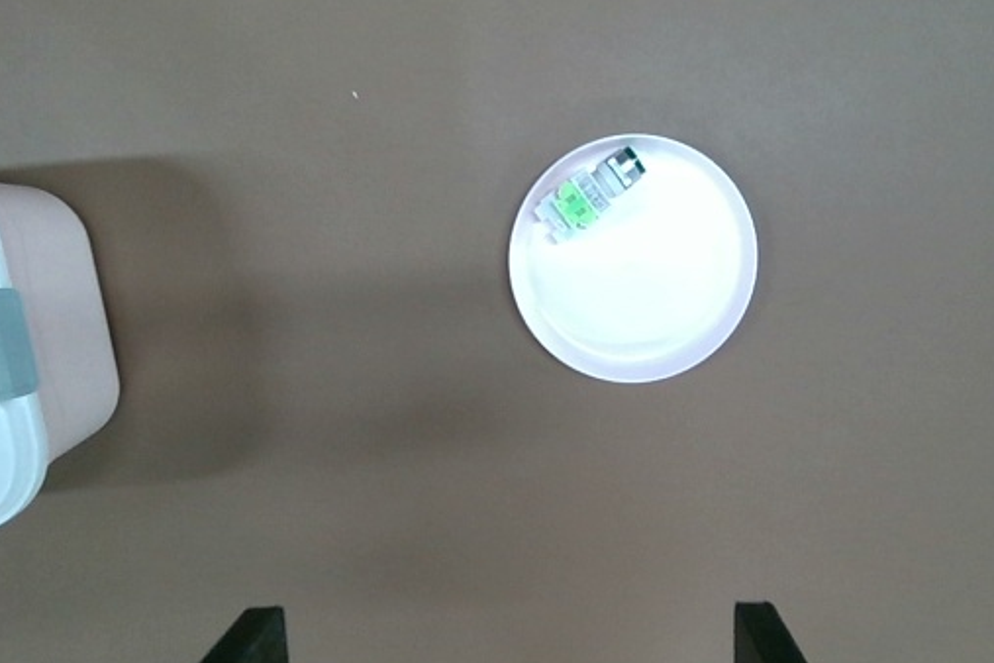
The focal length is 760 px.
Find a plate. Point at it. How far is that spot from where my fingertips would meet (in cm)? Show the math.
Where the fingertips would meet: at (511, 618), depth ≈ 16.4 cm
Plate: at (632, 301), depth ≈ 58.0 cm
Ahead = object depth - fingertip depth = 58.0 - 16.4 = 41.6 cm
Right of the fingertips ≈ 6.5 cm
Down from the fingertips ≈ -9.1 cm
Distance = √(ahead² + right² + down²) = √(41.6² + 6.5² + (-9.1)²) = 43.1 cm
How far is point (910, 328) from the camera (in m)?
0.585
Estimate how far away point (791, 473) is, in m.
0.610
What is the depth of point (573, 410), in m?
0.603
